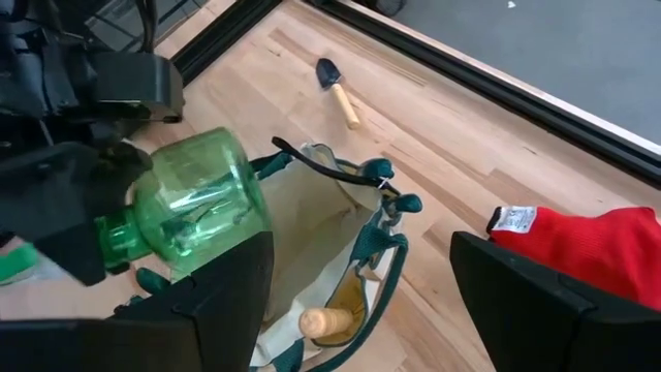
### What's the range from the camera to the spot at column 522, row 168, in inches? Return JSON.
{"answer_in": 14.2}

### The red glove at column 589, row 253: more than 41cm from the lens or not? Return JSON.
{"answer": false}

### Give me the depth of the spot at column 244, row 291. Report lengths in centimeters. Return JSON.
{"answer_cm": 7.9}

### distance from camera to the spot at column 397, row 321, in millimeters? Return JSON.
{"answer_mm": 337}

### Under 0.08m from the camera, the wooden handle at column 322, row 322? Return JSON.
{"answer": false}

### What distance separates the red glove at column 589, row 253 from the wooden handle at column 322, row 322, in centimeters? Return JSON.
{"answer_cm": 21.5}

